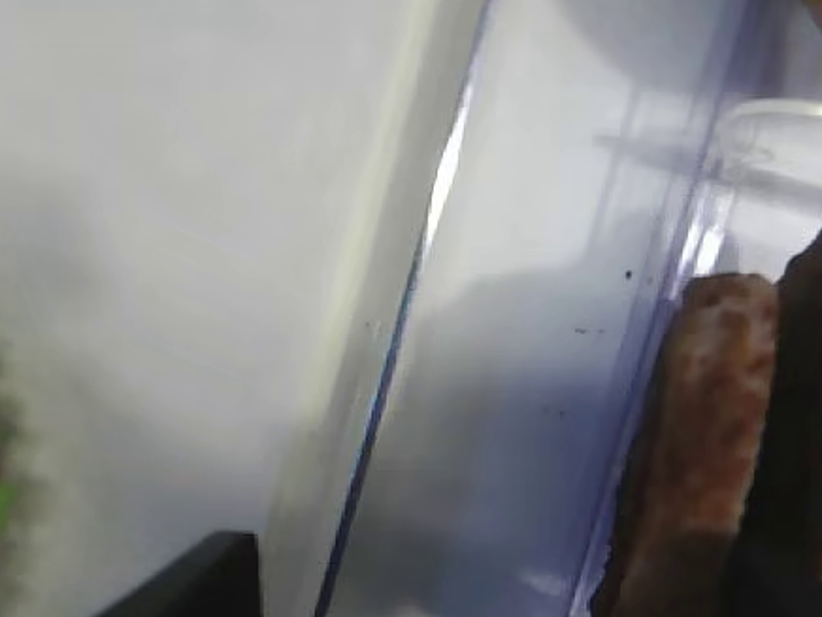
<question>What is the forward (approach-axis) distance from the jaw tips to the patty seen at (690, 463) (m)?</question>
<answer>About 0.012 meters along the axis.</answer>
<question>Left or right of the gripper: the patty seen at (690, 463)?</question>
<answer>Easy: right.</answer>
